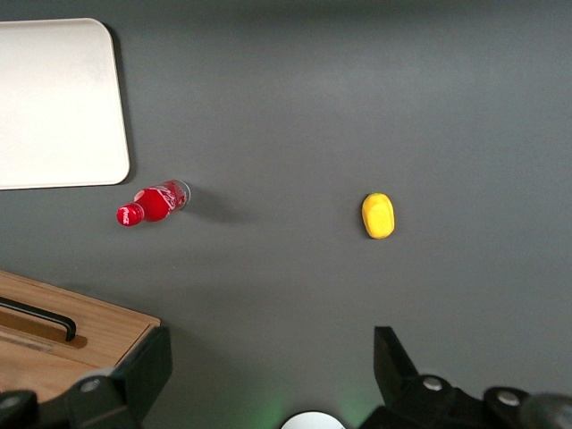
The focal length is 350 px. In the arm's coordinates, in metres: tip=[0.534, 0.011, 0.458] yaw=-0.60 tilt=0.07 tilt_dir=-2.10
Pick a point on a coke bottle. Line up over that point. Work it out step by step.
Coke bottle: at (154, 203)
Going straight down, the gripper lands at: (284, 194)
Offset right in the picture ≈ -0.183 m
Offset up in the picture ≈ 0.008 m, after correcting for the viewing angle (in raw pixels, the point is below the landing spot)
Picture right, in the arm's axes = (cos(yaw), sin(yaw)) = (cos(-0.60), sin(-0.60)) = (0.825, -0.565)
Picture up, in the arm's axes = (-sin(yaw), cos(yaw)) = (0.565, 0.825)
Move = offset right · picture right + offset up · picture up = -0.183 · (0.825, -0.565) + 0.008 · (0.565, 0.825) = (-0.146, 0.110) m
Goal = tip + move = (0.534, 0.011) + (-0.146, 0.110) = (0.388, 0.121) m
Distance to move = √((-0.146)² + 0.110²) = 0.183 m
Lined up to begin with (within 0.02 m)? 0.183 ≥ 0.02, so no
